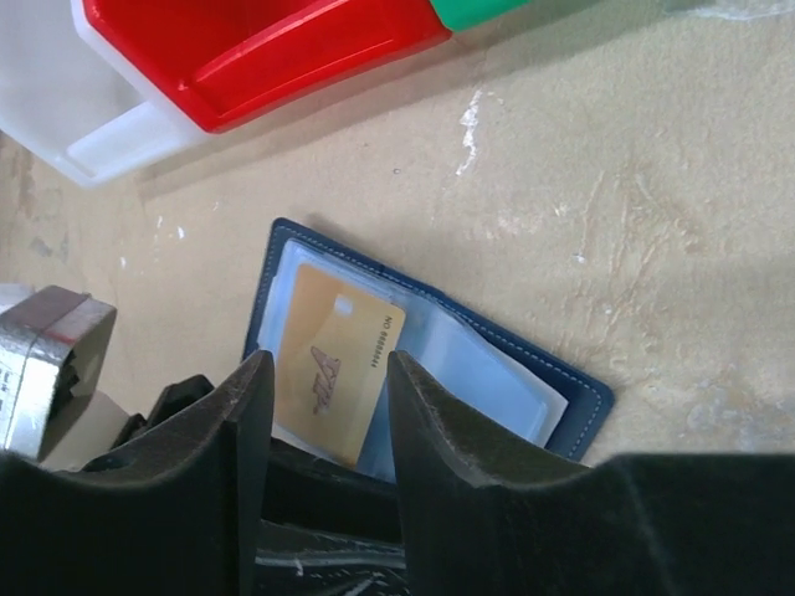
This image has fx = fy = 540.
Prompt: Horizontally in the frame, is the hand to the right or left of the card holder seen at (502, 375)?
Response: left

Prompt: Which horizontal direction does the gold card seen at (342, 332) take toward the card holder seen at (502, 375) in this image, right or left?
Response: right

